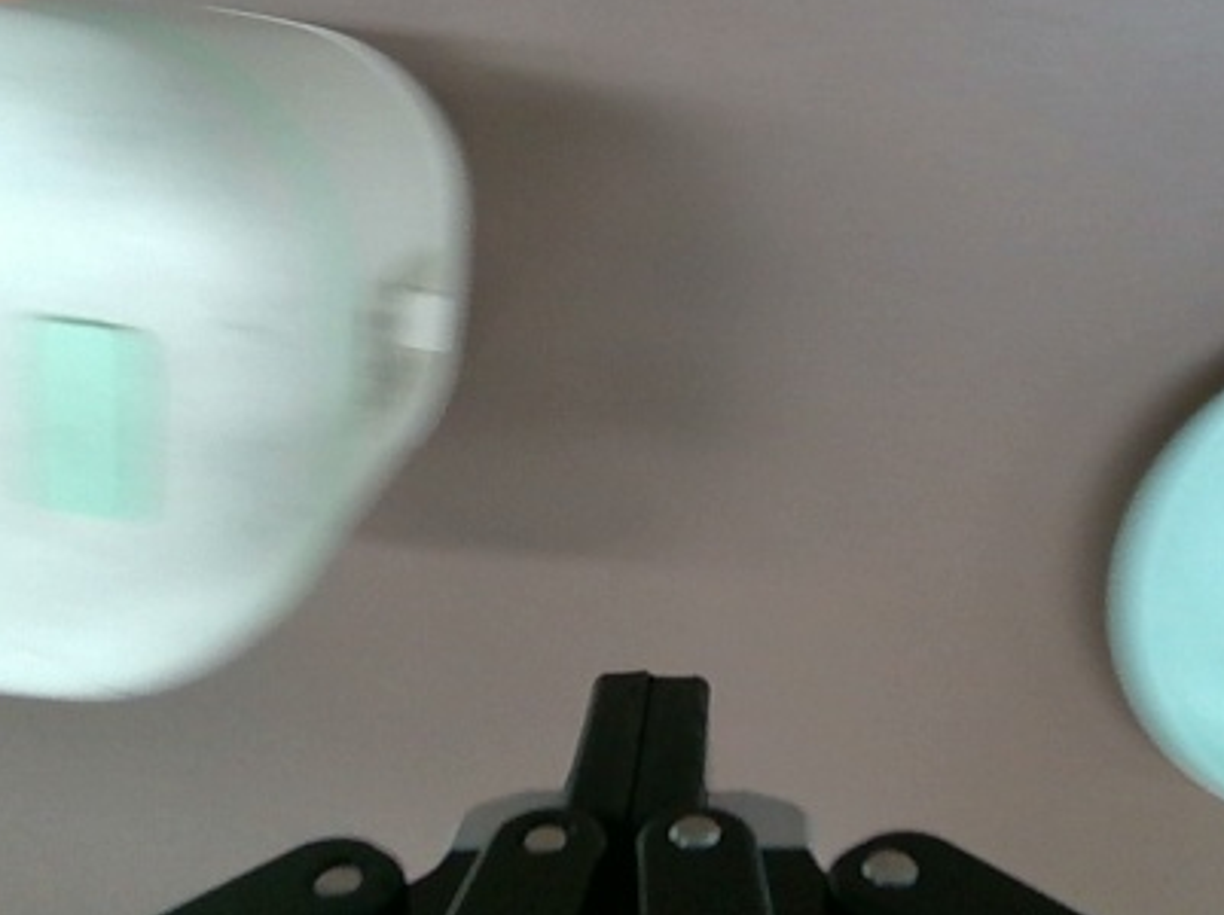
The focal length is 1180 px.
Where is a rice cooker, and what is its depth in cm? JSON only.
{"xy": [47, 379], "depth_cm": 23.6}
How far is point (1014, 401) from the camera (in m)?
0.423
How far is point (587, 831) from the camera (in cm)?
11.3
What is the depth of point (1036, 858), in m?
0.469
